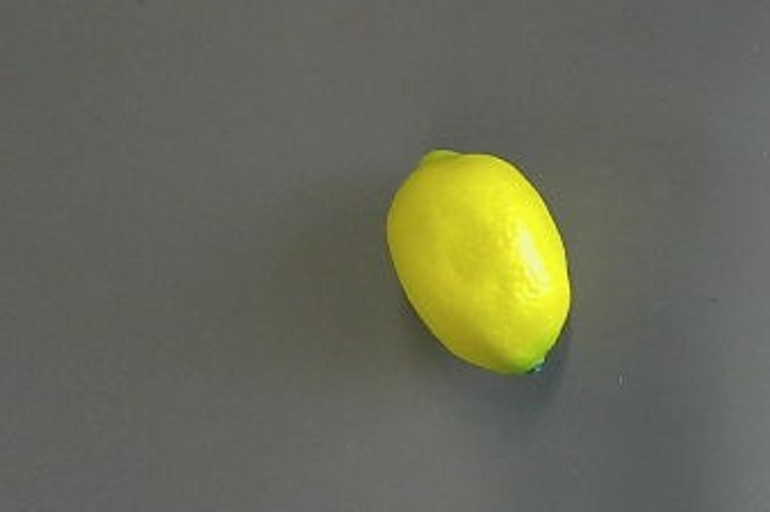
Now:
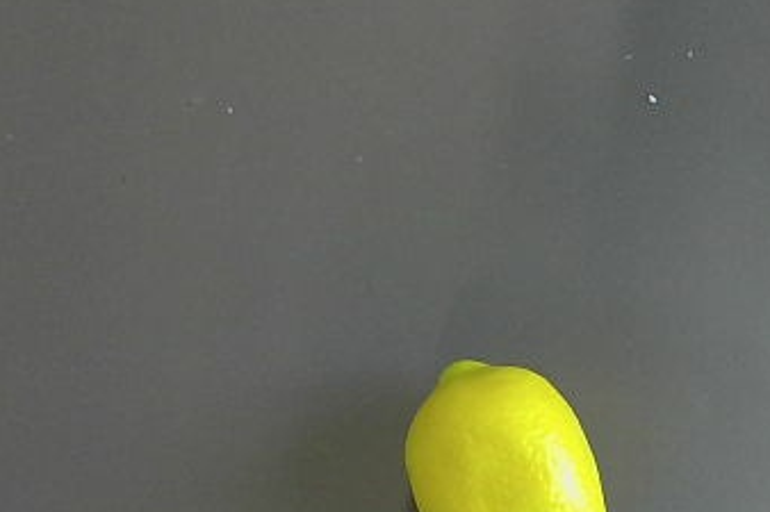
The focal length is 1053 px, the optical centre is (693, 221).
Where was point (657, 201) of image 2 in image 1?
[619, 6]
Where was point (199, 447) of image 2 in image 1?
[220, 239]
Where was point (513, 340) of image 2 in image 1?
[491, 138]
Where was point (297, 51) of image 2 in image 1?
out of view
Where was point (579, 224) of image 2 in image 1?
[548, 29]
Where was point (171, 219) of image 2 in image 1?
[186, 37]
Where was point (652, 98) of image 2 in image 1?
out of view
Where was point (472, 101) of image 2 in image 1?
out of view
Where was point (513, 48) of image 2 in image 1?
out of view
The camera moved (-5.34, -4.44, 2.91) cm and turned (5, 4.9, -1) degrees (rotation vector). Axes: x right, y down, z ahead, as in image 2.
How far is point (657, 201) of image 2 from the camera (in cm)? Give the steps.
In image 1: (619, 6)
Lens distortion: small
Without the rotation = (619, 6) rotated by (-5, -4.9, 1) degrees = (532, 97)
Shift in x = 532 - 657 = -125 px
Pixels from centre = 532 - 693 = -161 px
Depth = (focal length × move right - pixels from centre × move ahead) / shift = (1053 × (-5.34) - (-161) × 2.91) / (-125) = (-5623.02 - (-468.51)) / (-125) = -5154.51 / (-125) = 41.2 cm
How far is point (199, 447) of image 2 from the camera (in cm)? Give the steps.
In image 1: (220, 239)
Lens distortion: small
Without the rotation = (220, 239) rotated by (-5, -4.9, 1) degrees = (103, 325)
Shift in y = 325 - 447 = -122 px
Pixels from centre = 325 - 221 = 104 px
Depth = (focal length × move down - pixels from centre × move ahead) / shift = (1053 × (-4.44) - 104 × 2.91) / (-122) = (-4675.32 - 302.64) / (-122) = -4977.96 / (-122) = 40.8 cm
